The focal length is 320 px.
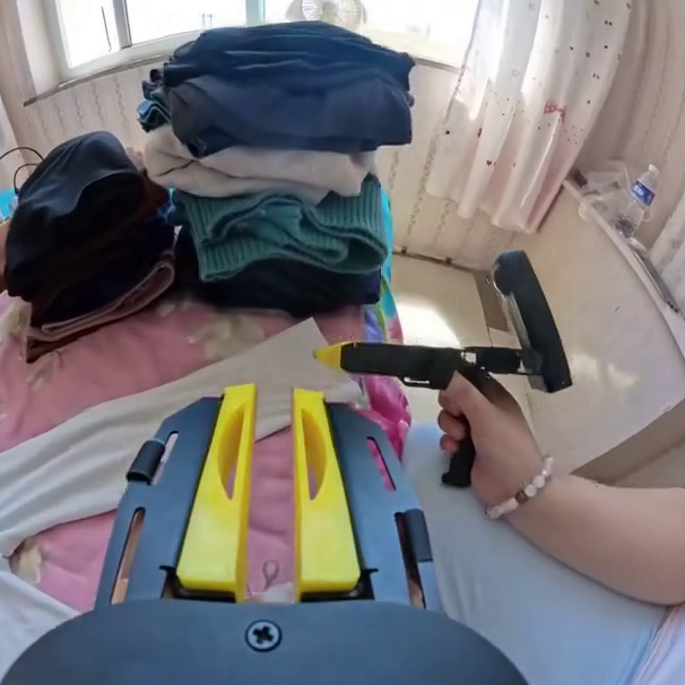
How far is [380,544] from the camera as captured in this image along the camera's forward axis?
0.065 metres

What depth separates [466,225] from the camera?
60.35 inches

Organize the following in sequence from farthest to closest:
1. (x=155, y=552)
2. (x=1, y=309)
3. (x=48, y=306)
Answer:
(x=1, y=309) → (x=48, y=306) → (x=155, y=552)

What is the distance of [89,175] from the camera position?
0.280 m

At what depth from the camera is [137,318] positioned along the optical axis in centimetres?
42.7

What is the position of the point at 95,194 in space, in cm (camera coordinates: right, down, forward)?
(-27.8, -18.8, 28.2)

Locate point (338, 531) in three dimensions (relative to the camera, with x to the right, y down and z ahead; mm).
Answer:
(1, 44, 67)

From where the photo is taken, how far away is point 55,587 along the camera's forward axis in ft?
0.532

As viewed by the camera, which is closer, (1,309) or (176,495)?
(176,495)

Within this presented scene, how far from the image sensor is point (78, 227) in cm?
29.2

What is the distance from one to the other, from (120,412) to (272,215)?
285 mm

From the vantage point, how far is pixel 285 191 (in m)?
0.307

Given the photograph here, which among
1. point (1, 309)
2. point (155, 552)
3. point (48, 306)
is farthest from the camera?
point (1, 309)

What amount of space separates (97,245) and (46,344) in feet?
0.662

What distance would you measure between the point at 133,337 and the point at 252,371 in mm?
207

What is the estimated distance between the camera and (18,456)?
0.233 m

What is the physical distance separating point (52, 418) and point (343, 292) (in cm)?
44.6

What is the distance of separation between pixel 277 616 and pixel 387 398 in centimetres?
35.7

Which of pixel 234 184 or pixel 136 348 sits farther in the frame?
pixel 136 348

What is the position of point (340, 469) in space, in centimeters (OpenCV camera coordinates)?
(0.0, 3.5, 8.5)

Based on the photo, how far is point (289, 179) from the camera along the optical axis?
292 mm

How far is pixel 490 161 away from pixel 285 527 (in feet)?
4.772

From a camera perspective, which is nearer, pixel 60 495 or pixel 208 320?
pixel 60 495
